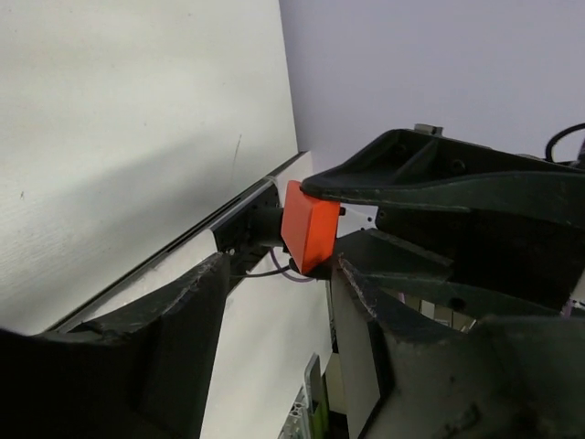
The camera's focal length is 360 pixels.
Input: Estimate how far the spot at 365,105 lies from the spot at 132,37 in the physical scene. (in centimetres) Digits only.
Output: 47.1
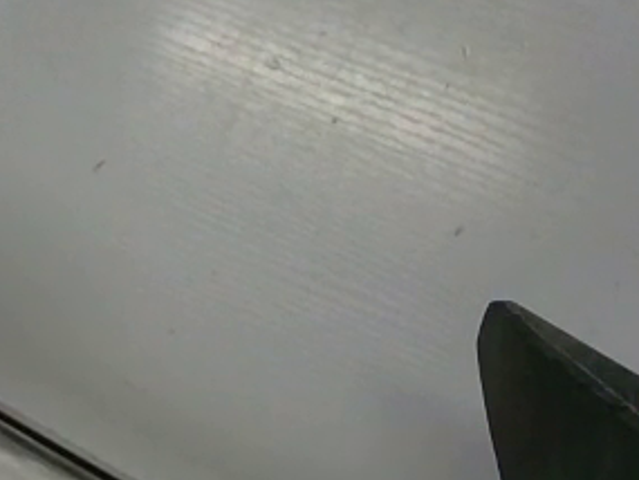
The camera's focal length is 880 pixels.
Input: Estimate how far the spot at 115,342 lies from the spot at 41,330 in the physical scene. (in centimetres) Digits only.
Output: 3.6
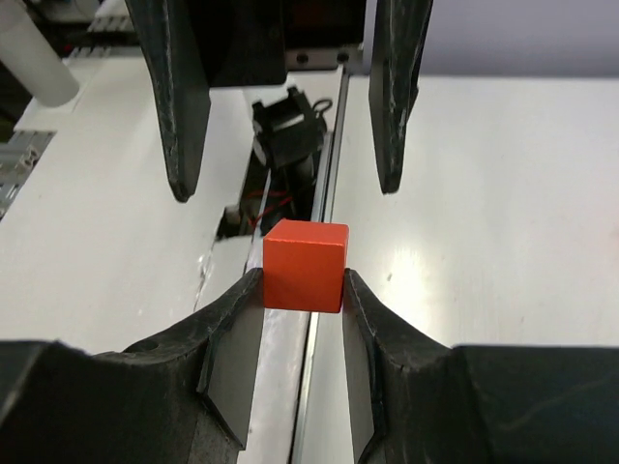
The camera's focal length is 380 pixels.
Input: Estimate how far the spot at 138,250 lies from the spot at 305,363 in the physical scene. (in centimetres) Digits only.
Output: 28.9
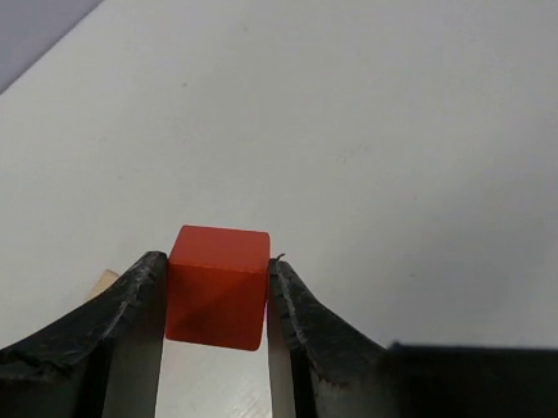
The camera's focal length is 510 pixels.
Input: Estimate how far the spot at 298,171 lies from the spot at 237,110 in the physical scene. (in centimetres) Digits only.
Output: 8.2
